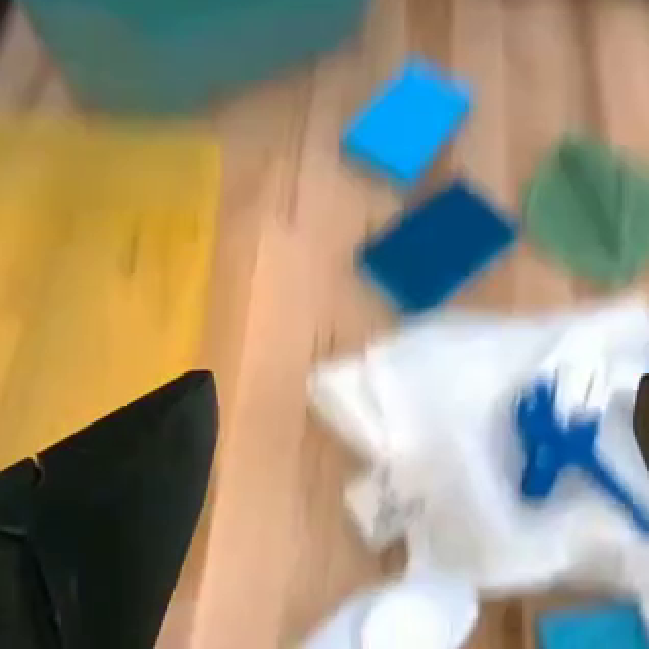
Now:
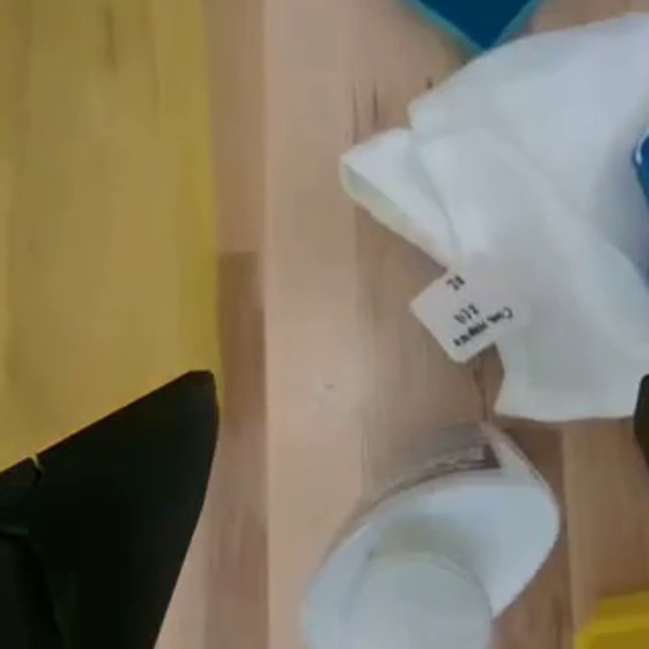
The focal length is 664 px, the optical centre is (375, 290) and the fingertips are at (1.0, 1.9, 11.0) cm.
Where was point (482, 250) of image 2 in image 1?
[407, 454]
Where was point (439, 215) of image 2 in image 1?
[379, 425]
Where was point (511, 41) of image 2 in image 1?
[430, 316]
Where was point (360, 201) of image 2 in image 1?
[319, 406]
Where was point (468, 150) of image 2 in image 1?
[404, 382]
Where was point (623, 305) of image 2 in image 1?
[502, 508]
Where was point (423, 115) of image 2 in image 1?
[374, 353]
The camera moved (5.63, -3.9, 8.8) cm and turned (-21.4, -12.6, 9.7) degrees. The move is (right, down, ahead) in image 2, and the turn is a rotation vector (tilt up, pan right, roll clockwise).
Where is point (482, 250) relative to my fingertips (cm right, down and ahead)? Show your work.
In image 1: (407, 454)
Lens distortion: small
Corrected for the turn = (407, 454) rotated by (21.4, 12.6, -9.7) degrees = (563, 183)
Shift in x = 563 - 482 = 81 px
Pixels from centre = 563 - 375 = 188 px
Depth = (focal length * move right - pixels from centre * move ahead) / shift = (664 * 5.63 - 188 * 8.8) / 81 = (3738.32 - 1654.4) / 81 = 2083.92 / 81 = 25.7 cm
Right of the camera = (x - centre x) * depth / focal length = (482 - 375) * 25.7 / 664 = 4.1 cm
Down from the camera = (y - centre y) * depth / focal length = (250 - 290) * 25.7 / 664 = -1.5 cm
Offset = (right, down, depth) - fingertips = (4.1, -1.5, 25.7) - (1.0, 1.9, 11.0) = (3.1, -3.4, 14.7) cm
Between the fingers? no
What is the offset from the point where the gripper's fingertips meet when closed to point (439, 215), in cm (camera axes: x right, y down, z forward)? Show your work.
In image 1: (379, 425)
Lens distortion: small
Corrected for the turn = (379, 425) rotated by (21.4, 12.6, -9.7) degrees = (530, 159)
Shift in x = 530 - 439 = 91 px
Pixels from centre = 530 - 375 = 155 px
Depth = (focal length * move right - pixels from centre * move ahead) / shift = (664 * 5.63 - 155 * 8.8) / 91 = (3738.32 - 1364) / 91 = 2374.32 / 91 = 26.1 cm
Right of the camera = (x - centre x) * depth / focal length = (439 - 375) * 26.1 / 664 = 2.5 cm
Down from the camera = (y - centre y) * depth / focal length = (215 - 290) * 26.1 / 664 = -2.9 cm
Offset = (right, down, depth) - fingertips = (2.5, -2.9, 26.1) - (1.0, 1.9, 11.0) = (1.5, -4.8, 15.1) cm
Between the fingers? no
